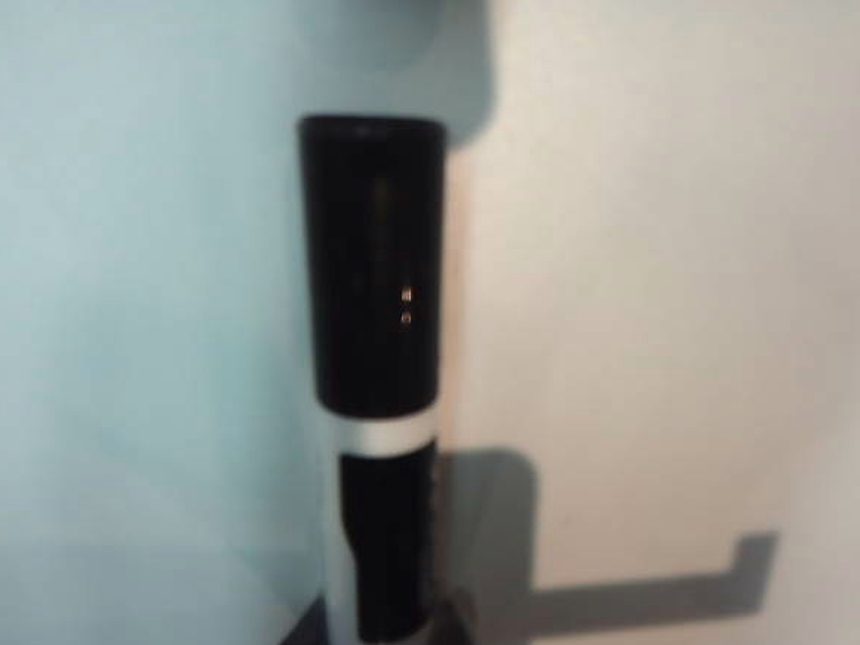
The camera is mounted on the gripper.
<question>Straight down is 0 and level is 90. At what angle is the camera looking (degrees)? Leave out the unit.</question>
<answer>22</answer>
